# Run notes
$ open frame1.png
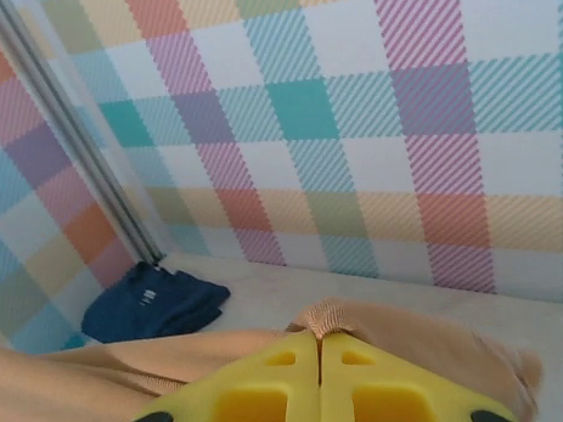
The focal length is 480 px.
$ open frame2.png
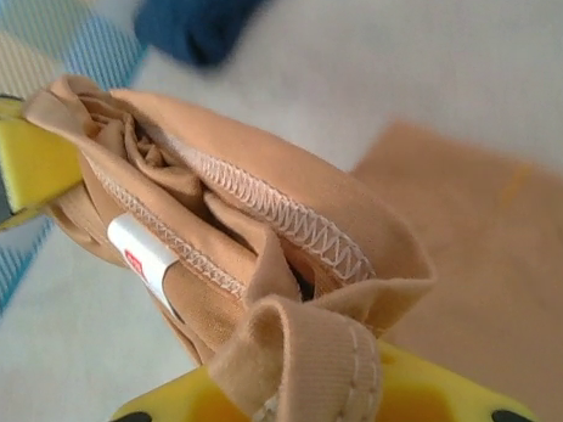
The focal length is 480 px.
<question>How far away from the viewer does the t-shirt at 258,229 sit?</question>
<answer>108 millimetres</answer>
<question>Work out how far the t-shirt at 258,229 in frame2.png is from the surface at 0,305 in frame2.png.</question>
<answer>734 millimetres</answer>
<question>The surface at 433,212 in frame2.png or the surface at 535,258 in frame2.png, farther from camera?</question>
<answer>the surface at 433,212 in frame2.png</answer>
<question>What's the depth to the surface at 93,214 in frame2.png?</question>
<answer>186 millimetres</answer>
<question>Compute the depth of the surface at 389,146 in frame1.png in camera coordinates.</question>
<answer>599 millimetres</answer>
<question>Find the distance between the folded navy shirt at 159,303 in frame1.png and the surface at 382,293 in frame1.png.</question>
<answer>368 millimetres</answer>
